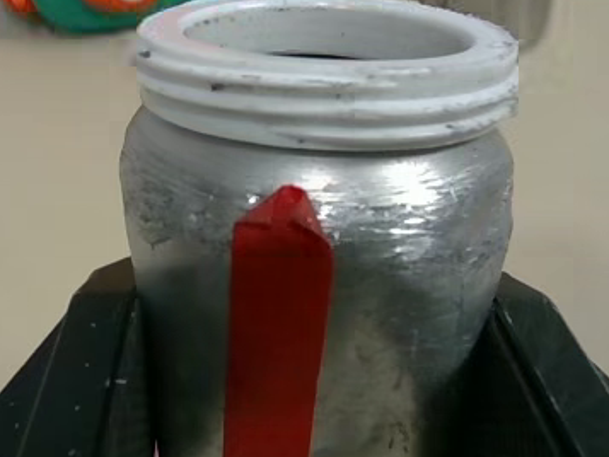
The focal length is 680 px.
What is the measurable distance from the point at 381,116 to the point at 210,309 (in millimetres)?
25

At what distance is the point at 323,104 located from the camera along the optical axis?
0.199 feet

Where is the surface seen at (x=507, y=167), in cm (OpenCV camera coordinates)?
(2.1, -0.6, 7.2)

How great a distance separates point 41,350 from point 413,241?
0.129 ft

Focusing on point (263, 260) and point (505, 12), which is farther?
point (505, 12)

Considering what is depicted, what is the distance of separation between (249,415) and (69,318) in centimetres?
2.2

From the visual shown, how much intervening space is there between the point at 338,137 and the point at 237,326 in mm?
20

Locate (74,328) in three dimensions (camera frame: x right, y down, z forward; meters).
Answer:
(-0.025, 0.011, 0.069)

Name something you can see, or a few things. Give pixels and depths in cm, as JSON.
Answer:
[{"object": "uncapped jar", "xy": [318, 248], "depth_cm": 6.0}]

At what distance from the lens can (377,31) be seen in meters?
0.088

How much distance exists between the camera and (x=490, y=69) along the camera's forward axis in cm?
6.6

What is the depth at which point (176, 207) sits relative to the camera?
66 millimetres

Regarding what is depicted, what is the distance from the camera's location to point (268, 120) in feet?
0.202

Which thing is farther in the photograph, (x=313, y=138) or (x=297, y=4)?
(x=297, y=4)

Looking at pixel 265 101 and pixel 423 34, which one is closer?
pixel 265 101

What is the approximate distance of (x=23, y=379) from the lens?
2.53 inches

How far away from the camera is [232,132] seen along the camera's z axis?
6.3 centimetres

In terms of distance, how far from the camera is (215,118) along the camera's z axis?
0.063 metres
